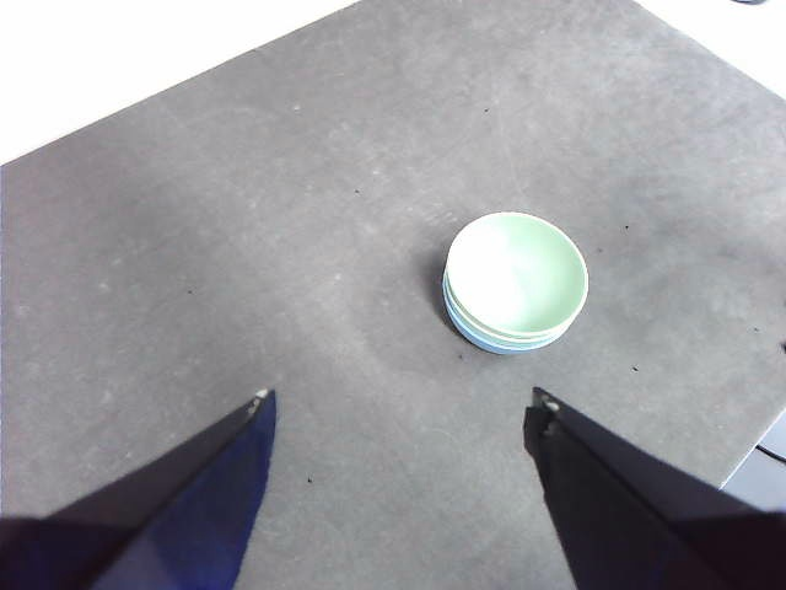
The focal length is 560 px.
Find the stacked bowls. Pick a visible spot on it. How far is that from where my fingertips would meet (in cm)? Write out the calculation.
Where the fingertips would meet: pixel (401, 408), depth ~ 13.3 cm
Stacked bowls: pixel (516, 283), depth ~ 63.2 cm
Ahead = object depth - fingertip depth = 63.2 - 13.3 = 49.9 cm
Right of the fingertips ~ 13.0 cm
Down from the fingertips ~ -4.1 cm
Straight-line distance = sqrt(ahead**2 + right**2 + down**2) = sqrt(49.9**2 + 13.0**2 + (-4.1)**2) = 51.7 cm
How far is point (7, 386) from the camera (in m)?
0.539
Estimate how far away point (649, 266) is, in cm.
65.7
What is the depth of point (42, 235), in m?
0.626
